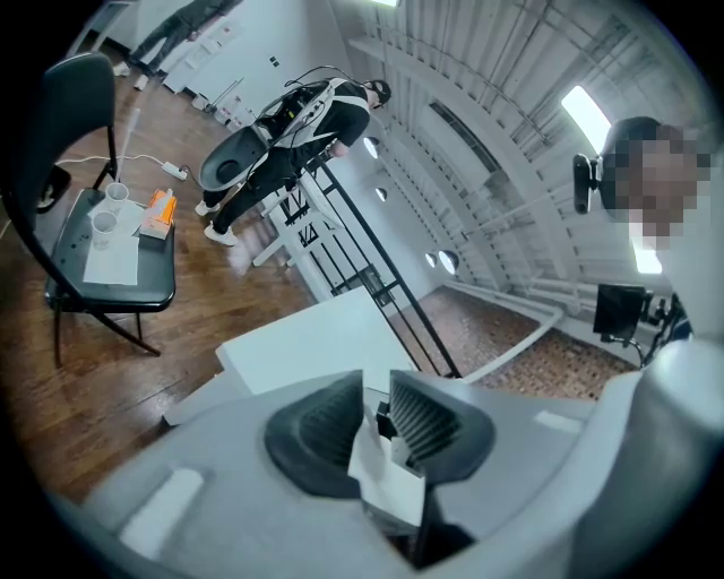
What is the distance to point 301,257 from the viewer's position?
168.2 centimetres

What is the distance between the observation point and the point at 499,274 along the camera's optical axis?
2.848 metres

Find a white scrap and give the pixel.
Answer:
(385, 468)

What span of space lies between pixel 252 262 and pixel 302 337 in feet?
4.261

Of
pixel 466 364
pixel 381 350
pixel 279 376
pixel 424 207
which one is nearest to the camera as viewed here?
pixel 279 376

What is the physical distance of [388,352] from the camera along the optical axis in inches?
25.16

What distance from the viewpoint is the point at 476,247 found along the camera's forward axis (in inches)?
113.09

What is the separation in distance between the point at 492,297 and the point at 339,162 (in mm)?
5158

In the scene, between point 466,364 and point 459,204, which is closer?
point 466,364

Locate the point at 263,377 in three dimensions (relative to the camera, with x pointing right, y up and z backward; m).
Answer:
(-0.116, -0.101, -0.160)

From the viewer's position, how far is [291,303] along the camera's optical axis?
1423mm

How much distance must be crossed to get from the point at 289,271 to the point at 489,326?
2957 millimetres

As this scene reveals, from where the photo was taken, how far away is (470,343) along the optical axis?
2.320m

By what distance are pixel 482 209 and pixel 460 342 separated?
229.6 cm

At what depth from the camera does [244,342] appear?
6.45 inches

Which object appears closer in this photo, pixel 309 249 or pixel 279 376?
pixel 279 376

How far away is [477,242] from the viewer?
9.361 feet

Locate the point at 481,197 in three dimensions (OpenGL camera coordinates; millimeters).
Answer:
(1560, 1225, -1914)
